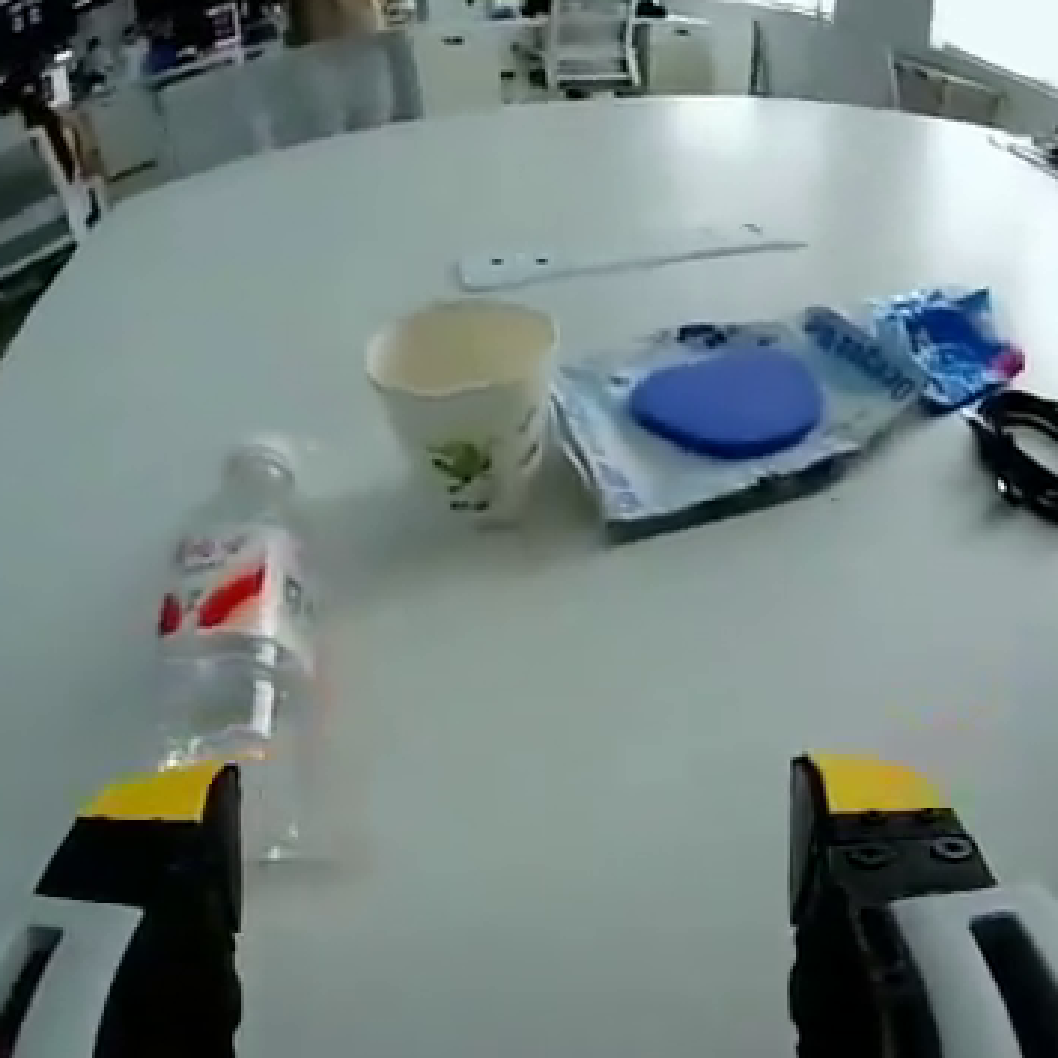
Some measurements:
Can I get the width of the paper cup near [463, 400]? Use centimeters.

Just about 6.3cm.

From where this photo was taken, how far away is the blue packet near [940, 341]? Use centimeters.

I'd estimate 33.9cm.

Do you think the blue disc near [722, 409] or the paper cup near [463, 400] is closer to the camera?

The paper cup.

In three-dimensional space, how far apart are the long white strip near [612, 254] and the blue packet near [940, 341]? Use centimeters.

That's roughly 24.7cm.

